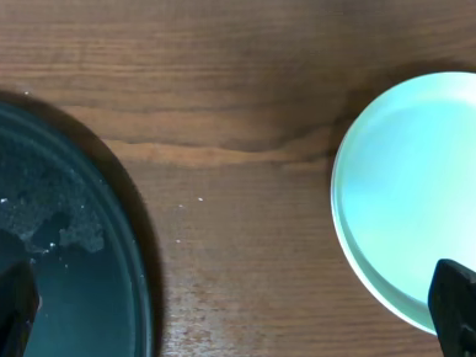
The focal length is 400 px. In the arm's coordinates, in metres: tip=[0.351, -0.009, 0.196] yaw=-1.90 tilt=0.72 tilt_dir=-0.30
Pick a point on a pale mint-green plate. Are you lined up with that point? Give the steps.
Pale mint-green plate: pixel (470, 195)
Going straight down, the gripper lands at: (233, 276)
Error right in the picture: about 0.179 m
Error up in the picture: about 0.059 m
Picture right, in the arm's axes = (cos(yaw), sin(yaw)) = (cos(-1.90), sin(-1.90)) = (-0.323, -0.946)
Picture up, in the arm's axes = (-sin(yaw), cos(yaw)) = (0.946, -0.323)
Move = error right * picture right + error up * picture up = 0.179 * (-0.323, -0.946) + 0.059 * (0.946, -0.323) = (-0.002, -0.188) m
New position = tip + move = (0.351, -0.009) + (-0.002, -0.188) = (0.349, -0.197) m
Distance to move = sqrt((-0.002)^2 + (-0.188)^2) = 0.188 m
Lined up (within 0.02 m)? 0.188 >= 0.02, so no
